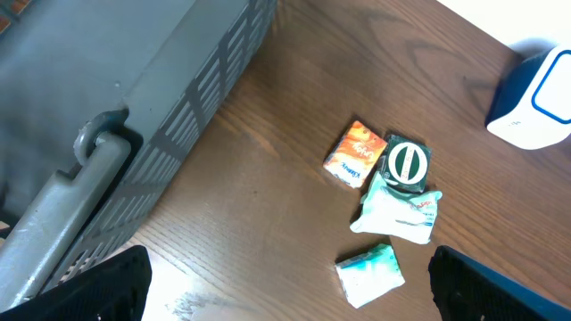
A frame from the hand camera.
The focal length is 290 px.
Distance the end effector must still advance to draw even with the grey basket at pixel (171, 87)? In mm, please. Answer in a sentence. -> Measured along the approach axis, the fingertips are short of the grey basket at pixel (171, 87) by 38 millimetres.
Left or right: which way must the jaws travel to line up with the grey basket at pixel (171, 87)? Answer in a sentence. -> To bring the tool in line with the grey basket at pixel (171, 87), nudge it left.
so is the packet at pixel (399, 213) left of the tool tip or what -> no
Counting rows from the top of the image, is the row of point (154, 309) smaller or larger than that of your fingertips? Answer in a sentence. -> The row number is larger for point (154, 309).
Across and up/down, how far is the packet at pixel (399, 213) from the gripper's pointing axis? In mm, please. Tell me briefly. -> You'd move 141 millimetres right and 148 millimetres down.
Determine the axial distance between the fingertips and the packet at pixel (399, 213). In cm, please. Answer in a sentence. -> The approach-axis offset between the TCP and the packet at pixel (399, 213) is 22.8 centimetres.
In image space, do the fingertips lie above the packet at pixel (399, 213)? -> No.
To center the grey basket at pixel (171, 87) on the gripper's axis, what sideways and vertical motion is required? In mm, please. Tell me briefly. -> Shift 43 millimetres left and 49 millimetres up.
